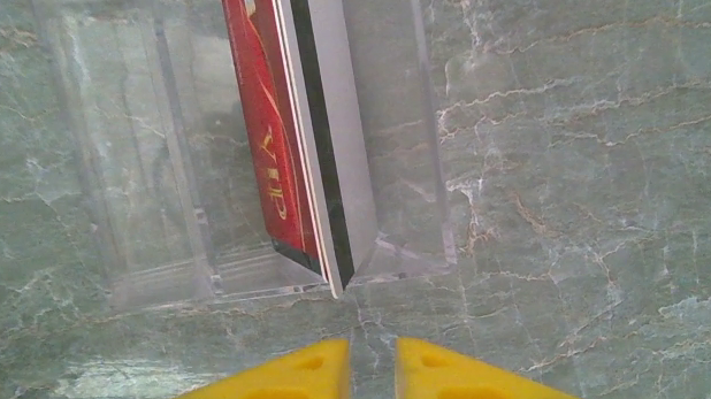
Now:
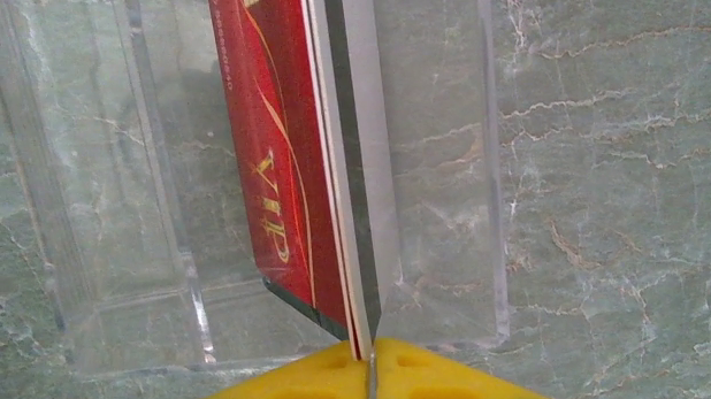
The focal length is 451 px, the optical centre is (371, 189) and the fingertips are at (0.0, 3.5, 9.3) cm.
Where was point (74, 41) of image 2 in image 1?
[109, 55]
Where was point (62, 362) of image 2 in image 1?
[98, 325]
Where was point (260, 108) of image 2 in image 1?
[261, 94]
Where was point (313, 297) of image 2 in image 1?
[303, 243]
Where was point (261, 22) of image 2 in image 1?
[258, 26]
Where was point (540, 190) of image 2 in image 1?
[503, 167]
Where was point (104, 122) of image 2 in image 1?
[132, 119]
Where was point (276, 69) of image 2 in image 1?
[269, 63]
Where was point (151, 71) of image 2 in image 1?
[170, 76]
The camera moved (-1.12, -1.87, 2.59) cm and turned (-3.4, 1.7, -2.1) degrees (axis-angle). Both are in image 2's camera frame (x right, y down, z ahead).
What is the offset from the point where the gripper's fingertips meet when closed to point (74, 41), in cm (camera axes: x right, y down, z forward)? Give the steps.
Same point in image 1: (109, 55)
Lens distortion: small
With the camera's turn undone = (109, 55) rotated by (3.4, -1.7, 2.1) degrees = (91, 12)
Parallax in y = 12 - 41 = -29 px
Pixels from centre = 12 - 189 = -177 px
Depth = (focal length · move down - pixels from centre · move ahead) / parallax = (451 · (-1.87) - (-177) · 2.59) / (-29) = (-843.37 - (-458.43)) / (-29) = -384.94 / (-29) = 13.3 cm
Right of the camera = (x - centre x) · depth / focal length = (74 - 371) · 13.3 / 451 = -8.8 cm
Down from the camera = (y - centre y) · depth / focal length = (41 - 189) · 13.3 / 451 = -4.4 cm
Offset = (right, down, depth) - fingertips = (-8.8, -4.4, 13.3) - (0.0, 3.5, 9.3) = (-8.8, -7.9, 4.0) cm
Between the fingers? no
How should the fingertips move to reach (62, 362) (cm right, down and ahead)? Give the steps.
Same point in image 1: (98, 325)
Lens distortion: small
With the camera's turn undone = (98, 325) rotated by (3.4, -1.7, 2.1) degrees = (79, 288)
Parallax in y = 288 - 362 = -74 px
Pixels from centre = 288 - 189 = 99 px
Depth = (focal length · move down - pixels from centre · move ahead) / parallax = (451 · (-1.87) - 99 · 2.59) / (-74) = (-843.37 - 256.41) / (-74) = -1099.78 / (-74) = 14.9 cm
Right of the camera = (x - centre x) · depth / focal length = (62 - 371) · 14.9 / 451 = -10.2 cm
Down from the camera = (y - centre y) · depth / focal length = (362 - 189) · 14.9 / 451 = 5.7 cm
Offset = (right, down, depth) - fingertips = (-10.2, 5.7, 14.9) - (0.0, 3.5, 9.3) = (-10.2, 2.2, 5.6) cm
Between the fingers? no
